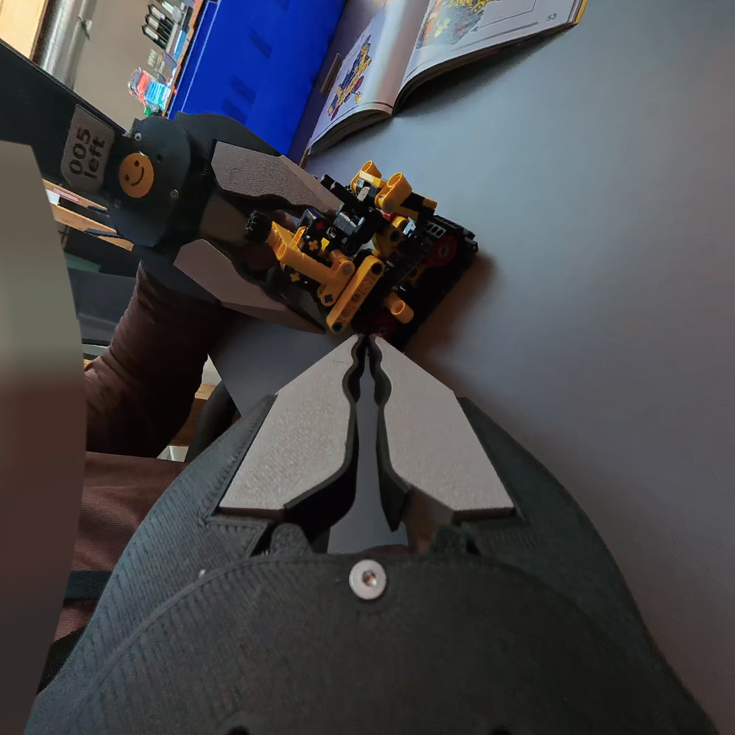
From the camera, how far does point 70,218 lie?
140.09 inches

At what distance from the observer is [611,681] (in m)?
0.040

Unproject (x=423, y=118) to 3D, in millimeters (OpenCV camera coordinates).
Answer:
(36, -160, 199)

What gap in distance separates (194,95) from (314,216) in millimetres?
264

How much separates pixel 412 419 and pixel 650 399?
71mm

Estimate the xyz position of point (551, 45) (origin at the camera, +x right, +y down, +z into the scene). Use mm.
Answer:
(86, -151, 145)

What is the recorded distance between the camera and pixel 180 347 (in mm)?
353

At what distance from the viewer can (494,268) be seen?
13.8cm

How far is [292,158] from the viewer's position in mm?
347

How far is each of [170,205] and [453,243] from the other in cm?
16.5

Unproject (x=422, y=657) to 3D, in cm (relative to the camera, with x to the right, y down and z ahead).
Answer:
(0.7, 3.9, 4.2)

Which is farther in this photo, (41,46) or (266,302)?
(41,46)

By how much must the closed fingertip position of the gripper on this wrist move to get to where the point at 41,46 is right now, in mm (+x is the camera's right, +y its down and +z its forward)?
(-4282, -4208, 3898)

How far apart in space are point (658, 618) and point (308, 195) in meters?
0.209

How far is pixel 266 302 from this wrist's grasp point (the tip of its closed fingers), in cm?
6.7

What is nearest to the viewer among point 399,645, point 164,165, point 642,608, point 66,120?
point 399,645

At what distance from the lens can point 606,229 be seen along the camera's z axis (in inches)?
4.34

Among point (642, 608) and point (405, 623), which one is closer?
point (405, 623)

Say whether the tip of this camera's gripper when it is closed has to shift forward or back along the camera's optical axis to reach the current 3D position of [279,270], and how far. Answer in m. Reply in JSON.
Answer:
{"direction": "forward", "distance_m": 0.146}

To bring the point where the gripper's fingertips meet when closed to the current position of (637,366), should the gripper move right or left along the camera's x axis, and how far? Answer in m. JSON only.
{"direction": "right", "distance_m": 0.083}

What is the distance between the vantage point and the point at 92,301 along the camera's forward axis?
61.46 inches

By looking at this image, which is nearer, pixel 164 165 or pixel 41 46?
pixel 164 165

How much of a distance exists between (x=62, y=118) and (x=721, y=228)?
269 millimetres

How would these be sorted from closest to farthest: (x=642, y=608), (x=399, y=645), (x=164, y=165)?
(x=399, y=645) < (x=642, y=608) < (x=164, y=165)

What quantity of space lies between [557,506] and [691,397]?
0.187ft

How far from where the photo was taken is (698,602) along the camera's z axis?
0.076 meters

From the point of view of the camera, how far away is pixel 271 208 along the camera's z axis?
7.29 inches
